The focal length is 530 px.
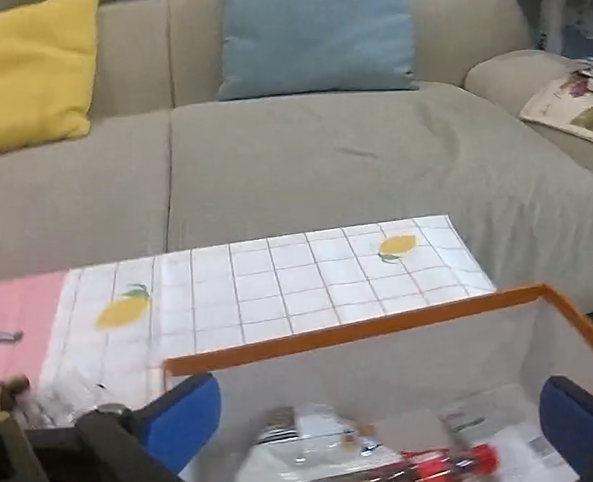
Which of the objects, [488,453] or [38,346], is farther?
[38,346]

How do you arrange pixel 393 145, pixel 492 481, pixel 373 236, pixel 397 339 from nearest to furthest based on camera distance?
pixel 492 481
pixel 397 339
pixel 373 236
pixel 393 145

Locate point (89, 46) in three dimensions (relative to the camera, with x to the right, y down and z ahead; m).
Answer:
(-0.496, -0.447, 1.126)

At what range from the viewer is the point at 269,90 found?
1174mm

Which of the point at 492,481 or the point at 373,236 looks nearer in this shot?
the point at 492,481

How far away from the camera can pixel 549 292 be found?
1.254ft

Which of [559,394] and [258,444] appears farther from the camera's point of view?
[258,444]

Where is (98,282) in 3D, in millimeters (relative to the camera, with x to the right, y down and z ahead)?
(-249, 50, 633)

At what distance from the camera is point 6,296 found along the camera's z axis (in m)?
0.619

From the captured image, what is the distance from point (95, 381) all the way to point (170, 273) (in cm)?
18.6

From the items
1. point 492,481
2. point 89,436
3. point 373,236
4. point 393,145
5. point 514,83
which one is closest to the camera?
point 89,436

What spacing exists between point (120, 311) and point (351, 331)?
32.3 centimetres

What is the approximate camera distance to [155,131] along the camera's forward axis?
1.059 m

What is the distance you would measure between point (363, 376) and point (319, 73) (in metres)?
0.902

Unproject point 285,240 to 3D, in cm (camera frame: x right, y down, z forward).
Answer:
(-1.4, -0.1, 68.7)

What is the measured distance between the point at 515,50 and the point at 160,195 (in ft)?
3.511

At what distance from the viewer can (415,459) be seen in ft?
1.074

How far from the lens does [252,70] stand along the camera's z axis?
1.162 meters

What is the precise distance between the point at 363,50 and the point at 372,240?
641 mm

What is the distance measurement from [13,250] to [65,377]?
1.039ft

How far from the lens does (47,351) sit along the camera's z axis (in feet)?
1.731

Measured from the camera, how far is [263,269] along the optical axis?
0.634 meters

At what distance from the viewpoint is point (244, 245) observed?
684mm
